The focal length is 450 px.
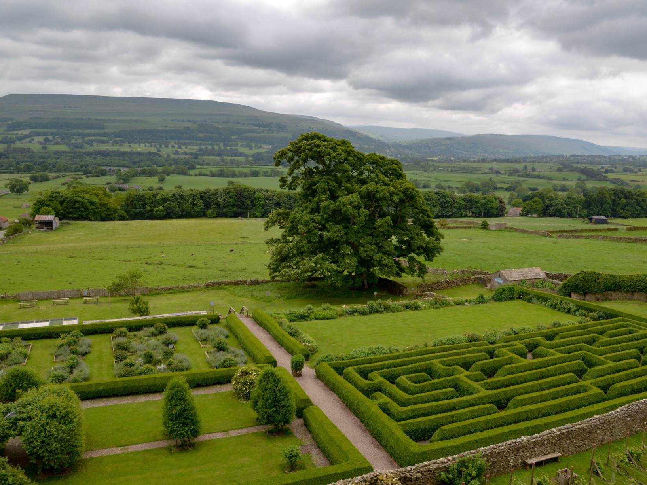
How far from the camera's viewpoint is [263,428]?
72.5 feet

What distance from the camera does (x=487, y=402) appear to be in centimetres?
2344

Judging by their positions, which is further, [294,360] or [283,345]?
[283,345]

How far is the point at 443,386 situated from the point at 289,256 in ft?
77.4

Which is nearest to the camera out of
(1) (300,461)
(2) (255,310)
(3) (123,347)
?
(1) (300,461)

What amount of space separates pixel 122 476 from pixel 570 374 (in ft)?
77.8

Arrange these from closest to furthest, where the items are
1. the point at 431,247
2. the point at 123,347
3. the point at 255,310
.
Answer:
the point at 123,347 → the point at 255,310 → the point at 431,247

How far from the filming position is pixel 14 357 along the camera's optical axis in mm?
27710

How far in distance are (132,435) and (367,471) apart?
11066mm

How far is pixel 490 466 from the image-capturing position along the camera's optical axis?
19.3 meters

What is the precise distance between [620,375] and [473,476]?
13701mm

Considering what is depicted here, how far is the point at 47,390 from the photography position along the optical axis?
19661 millimetres

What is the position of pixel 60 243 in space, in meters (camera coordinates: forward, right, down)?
(74.37, -43.35, 0.16)

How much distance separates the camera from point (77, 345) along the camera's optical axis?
3047 cm

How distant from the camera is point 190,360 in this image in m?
29.5

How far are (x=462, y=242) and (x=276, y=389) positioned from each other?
5993 cm

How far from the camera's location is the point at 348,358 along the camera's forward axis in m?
28.5

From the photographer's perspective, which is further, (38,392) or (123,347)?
(123,347)

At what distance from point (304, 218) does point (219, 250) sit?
95.9 feet

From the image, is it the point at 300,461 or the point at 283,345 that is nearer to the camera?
the point at 300,461

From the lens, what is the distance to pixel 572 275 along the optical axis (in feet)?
153

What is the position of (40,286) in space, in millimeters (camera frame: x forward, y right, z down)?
(47459, -29796, 4642)

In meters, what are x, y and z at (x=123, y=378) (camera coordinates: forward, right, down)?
(25.14, -11.15, 7.57)
